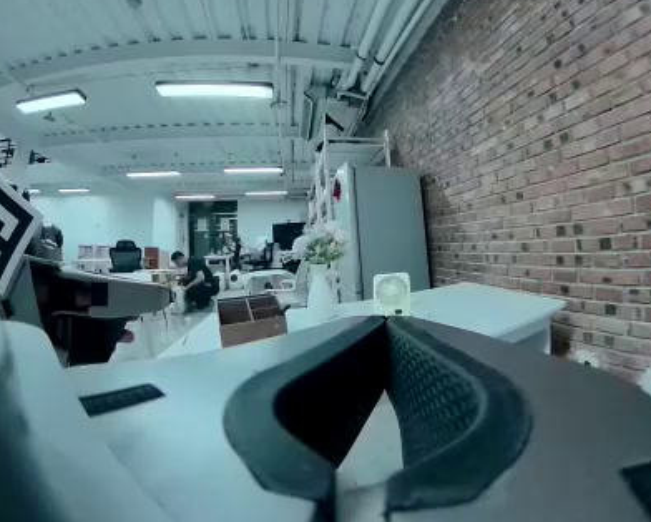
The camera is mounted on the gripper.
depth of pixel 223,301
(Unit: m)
0.82

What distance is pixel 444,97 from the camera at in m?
1.25

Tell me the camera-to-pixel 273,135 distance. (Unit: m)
3.87

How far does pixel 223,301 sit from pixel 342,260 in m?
1.17

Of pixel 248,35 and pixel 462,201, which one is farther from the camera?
pixel 248,35

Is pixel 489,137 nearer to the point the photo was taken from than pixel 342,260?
Yes

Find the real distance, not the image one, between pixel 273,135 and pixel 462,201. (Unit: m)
3.54

